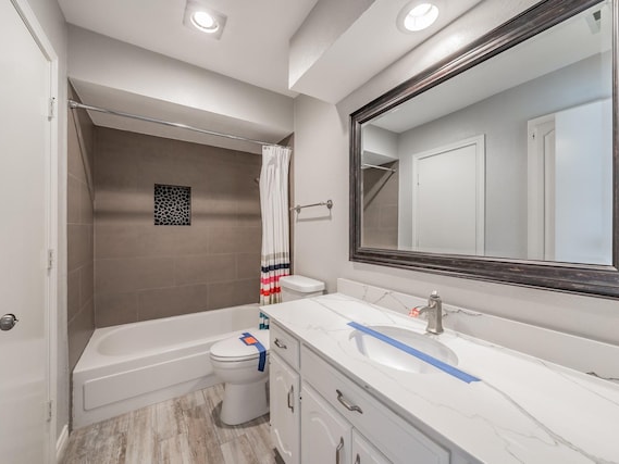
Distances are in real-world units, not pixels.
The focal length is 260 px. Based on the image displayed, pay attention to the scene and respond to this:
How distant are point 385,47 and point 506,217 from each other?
95cm

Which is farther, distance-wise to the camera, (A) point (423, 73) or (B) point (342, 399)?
(A) point (423, 73)

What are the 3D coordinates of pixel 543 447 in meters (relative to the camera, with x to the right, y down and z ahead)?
(0.46, 0.42, 0.49)

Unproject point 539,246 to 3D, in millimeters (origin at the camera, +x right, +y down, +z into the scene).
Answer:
(776, 47, 843)

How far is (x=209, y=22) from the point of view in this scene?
1.50 metres

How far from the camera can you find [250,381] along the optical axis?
1.70 m

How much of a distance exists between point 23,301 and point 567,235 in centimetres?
198

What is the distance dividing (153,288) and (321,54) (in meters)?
2.41

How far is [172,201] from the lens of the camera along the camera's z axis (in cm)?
258

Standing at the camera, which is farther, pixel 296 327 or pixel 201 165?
pixel 201 165

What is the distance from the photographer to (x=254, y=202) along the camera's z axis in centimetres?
299

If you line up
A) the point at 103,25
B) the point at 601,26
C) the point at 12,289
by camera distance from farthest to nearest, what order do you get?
the point at 103,25, the point at 12,289, the point at 601,26

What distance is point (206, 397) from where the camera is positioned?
1.96m

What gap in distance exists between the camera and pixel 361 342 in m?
1.14

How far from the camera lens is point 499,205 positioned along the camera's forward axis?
3.15 ft

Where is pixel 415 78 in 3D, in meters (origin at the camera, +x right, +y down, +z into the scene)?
(0.52, -0.75, 1.24)

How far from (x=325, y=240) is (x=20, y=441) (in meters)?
1.69

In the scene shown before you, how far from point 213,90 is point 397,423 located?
7.42 feet

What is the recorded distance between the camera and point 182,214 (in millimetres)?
2626

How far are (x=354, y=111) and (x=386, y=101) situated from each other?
10.7 inches

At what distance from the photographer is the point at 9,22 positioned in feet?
3.16

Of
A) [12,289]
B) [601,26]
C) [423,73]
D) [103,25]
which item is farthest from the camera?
[103,25]

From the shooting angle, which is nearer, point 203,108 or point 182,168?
point 203,108
